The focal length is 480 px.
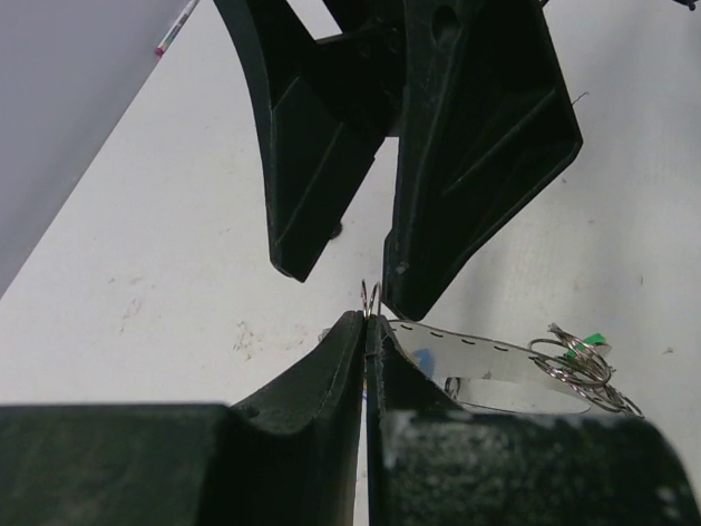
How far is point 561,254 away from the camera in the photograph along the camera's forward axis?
34.4 centimetres

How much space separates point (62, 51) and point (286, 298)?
0.503 metres

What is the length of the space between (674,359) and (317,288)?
26.7 centimetres

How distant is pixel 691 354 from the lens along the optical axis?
0.280 m

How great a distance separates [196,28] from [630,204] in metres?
0.663

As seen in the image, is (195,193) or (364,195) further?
(195,193)

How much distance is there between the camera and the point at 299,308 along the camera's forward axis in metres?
0.411

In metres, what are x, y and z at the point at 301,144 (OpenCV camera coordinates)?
(-0.018, -0.044, 0.180)

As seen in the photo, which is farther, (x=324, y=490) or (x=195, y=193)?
(x=195, y=193)

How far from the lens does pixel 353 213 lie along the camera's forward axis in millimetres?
439

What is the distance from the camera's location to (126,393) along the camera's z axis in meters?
0.437

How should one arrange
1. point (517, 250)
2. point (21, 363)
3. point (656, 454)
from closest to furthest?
point (656, 454), point (517, 250), point (21, 363)

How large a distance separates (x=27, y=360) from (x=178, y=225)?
203 mm

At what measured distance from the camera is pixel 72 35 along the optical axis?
2.178 feet

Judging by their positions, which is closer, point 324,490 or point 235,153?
point 324,490

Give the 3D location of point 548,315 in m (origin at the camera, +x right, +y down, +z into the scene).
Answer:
(0.138, 0.037, 0.326)

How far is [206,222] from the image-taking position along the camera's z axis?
0.509 metres

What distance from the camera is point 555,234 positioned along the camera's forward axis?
354 millimetres

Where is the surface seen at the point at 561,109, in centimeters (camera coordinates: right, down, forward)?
(6.4, -4.6, 14.2)

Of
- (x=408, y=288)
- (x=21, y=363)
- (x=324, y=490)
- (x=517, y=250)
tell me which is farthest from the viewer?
(x=21, y=363)

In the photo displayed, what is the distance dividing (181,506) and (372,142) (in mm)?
184

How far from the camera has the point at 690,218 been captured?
12.61 inches

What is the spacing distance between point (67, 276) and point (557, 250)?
20.08 inches
